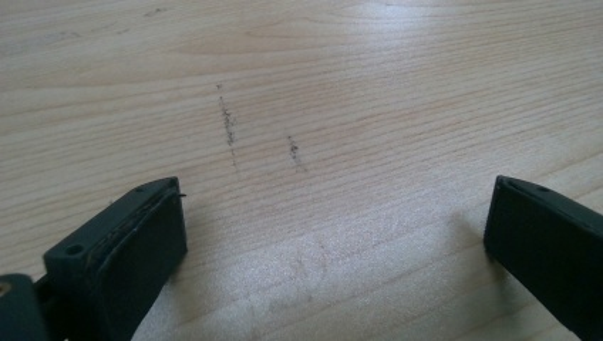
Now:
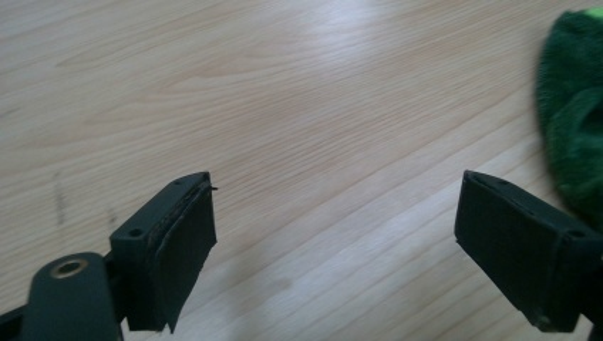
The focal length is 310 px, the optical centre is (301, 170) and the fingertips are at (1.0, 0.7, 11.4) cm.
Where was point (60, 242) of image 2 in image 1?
[232, 164]
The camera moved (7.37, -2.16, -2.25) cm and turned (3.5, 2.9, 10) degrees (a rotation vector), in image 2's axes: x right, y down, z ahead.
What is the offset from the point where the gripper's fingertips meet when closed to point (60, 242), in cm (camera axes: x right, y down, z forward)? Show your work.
In image 1: (232, 164)
Lens distortion: small
Without the rotation = (232, 164) rotated by (-3.5, -2.9, -10) degrees = (217, 197)
Disparity in x = 217 - 60 = 157 px
Pixels from centre = 217 - 301 = -84 px
Depth = (focal length * move right - pixels from centre * move ahead) / disparity = (310 * 7.37 - (-84) * (-2.25)) / 157 = (2284.7 - 189) / 157 = 2095.7 / 157 = 13.3 cm
Right of the camera ≈ -10.5 cm
Down from the camera ≈ 3.1 cm
From the fingertips = (right, down, depth) - fingertips = (-10.5, 3.1, 13.3) - (1.0, 0.7, 11.4) = (-11.5, 2.4, 1.9) cm
If I closed now, would that point be between the fingertips? no
